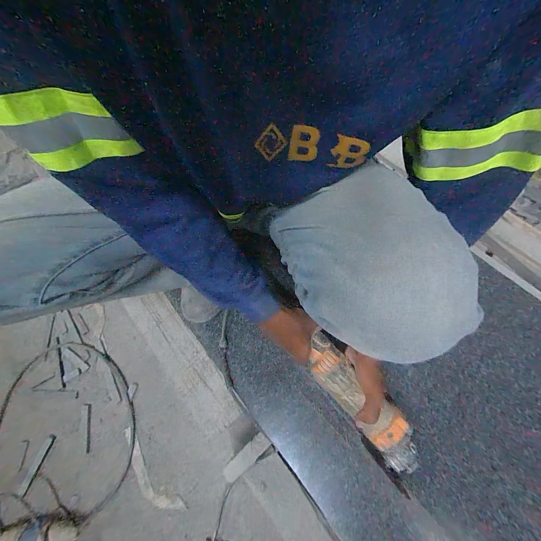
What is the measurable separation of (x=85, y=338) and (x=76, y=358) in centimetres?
5.6

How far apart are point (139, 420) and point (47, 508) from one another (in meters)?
0.226

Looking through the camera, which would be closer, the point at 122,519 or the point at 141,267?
the point at 141,267

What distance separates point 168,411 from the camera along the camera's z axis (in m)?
0.637

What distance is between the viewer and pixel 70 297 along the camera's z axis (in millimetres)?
302

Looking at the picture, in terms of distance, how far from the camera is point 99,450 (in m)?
0.606

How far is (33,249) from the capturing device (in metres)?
0.277

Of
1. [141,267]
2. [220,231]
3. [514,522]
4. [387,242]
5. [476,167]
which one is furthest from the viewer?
[514,522]

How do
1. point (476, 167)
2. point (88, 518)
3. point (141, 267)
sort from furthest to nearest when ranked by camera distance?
point (88, 518)
point (141, 267)
point (476, 167)

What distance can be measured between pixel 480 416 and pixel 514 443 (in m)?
0.062

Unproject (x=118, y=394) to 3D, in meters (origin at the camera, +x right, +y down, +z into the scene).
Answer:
(-0.400, 0.325, 0.656)

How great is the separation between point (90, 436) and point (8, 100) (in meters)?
0.749

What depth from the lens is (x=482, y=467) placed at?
44.9 centimetres

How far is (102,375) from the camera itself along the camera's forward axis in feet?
2.246

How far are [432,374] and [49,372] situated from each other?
37.21 inches

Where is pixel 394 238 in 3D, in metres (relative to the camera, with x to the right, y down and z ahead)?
(0.080, -0.020, 0.161)

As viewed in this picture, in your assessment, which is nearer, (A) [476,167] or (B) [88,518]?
(A) [476,167]

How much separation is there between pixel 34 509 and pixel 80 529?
0.392 ft

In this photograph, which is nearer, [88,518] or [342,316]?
[342,316]

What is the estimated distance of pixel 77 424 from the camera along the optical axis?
0.628 m

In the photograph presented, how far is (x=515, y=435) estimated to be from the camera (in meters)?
0.468

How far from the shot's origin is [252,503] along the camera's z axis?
54.7 cm

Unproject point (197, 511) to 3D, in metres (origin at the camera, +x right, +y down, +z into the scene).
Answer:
(-0.162, 0.531, 0.551)
